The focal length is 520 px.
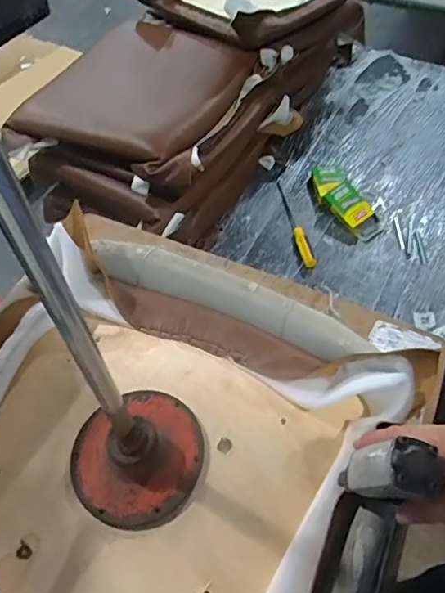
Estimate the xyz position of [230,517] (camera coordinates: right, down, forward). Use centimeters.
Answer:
(1.0, 23.3, 58.0)

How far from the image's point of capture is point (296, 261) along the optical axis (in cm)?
119.2

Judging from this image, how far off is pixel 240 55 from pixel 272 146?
270 mm

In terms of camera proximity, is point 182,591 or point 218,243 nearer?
point 182,591

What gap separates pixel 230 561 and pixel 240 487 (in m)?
0.072

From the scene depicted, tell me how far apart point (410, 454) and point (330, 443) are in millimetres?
172

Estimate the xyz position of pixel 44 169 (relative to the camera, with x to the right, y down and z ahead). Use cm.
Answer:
(-43.3, -31.2, 127.3)

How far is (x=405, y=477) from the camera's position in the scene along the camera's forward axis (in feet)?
1.489

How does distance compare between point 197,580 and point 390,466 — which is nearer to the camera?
point 390,466

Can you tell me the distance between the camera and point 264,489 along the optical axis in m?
0.598

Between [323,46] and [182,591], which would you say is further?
[323,46]

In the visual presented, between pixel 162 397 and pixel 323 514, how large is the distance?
0.227 meters

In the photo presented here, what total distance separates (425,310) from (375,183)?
0.393 metres

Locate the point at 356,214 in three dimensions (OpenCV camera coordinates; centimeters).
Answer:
(32.5, -19.9, 123.2)

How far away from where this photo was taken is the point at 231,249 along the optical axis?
1.251m

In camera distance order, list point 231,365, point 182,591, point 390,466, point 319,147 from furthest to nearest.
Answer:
point 319,147 > point 231,365 > point 182,591 > point 390,466

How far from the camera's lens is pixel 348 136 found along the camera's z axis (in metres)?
1.441

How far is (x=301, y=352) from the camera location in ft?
2.261

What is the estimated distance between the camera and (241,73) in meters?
1.192

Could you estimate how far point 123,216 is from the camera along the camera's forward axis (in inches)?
49.04

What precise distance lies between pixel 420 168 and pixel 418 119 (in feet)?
0.672

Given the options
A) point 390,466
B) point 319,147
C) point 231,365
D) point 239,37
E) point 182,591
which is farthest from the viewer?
point 319,147

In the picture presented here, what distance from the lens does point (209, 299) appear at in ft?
2.410
